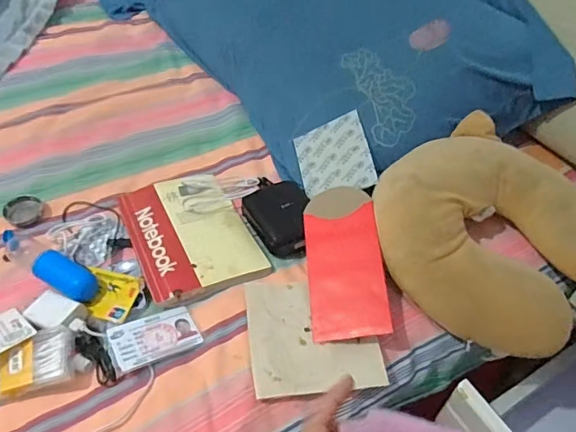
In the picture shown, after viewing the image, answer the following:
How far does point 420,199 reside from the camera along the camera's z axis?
556 millimetres

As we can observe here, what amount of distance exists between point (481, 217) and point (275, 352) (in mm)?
294

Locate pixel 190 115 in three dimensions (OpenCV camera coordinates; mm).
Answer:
(-163, -166, 781)

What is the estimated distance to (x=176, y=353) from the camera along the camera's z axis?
484 millimetres

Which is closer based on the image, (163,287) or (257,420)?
(257,420)

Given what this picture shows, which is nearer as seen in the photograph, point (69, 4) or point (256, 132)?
point (256, 132)

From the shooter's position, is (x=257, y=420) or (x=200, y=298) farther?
(x=200, y=298)

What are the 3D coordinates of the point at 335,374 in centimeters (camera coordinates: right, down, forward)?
(4.9, 16.3, 48.4)

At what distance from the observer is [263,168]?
701mm

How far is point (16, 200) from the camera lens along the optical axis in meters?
0.606

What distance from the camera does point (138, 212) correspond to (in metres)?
0.608

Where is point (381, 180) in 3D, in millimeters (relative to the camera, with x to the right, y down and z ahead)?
(116, -44, 587)

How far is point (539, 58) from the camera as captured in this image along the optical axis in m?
0.650

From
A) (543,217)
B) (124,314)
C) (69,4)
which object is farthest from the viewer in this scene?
(69,4)

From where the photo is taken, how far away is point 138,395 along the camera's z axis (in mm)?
455

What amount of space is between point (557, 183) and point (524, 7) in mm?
278

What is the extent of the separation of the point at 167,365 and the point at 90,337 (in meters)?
0.088

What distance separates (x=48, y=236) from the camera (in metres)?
0.578

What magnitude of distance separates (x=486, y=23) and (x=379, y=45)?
155 millimetres

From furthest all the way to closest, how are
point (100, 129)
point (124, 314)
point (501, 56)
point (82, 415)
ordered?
1. point (100, 129)
2. point (501, 56)
3. point (124, 314)
4. point (82, 415)

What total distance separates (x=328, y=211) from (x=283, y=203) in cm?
6.2

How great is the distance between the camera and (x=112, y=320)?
1.643ft

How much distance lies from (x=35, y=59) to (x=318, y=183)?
614mm
